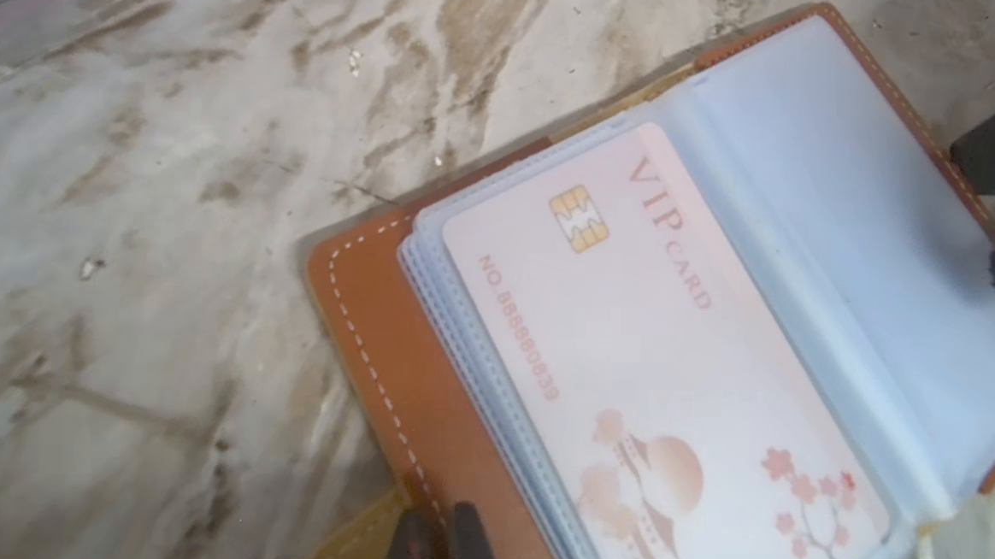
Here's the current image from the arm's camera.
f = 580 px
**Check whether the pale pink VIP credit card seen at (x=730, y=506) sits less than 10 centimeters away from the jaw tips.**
Yes.

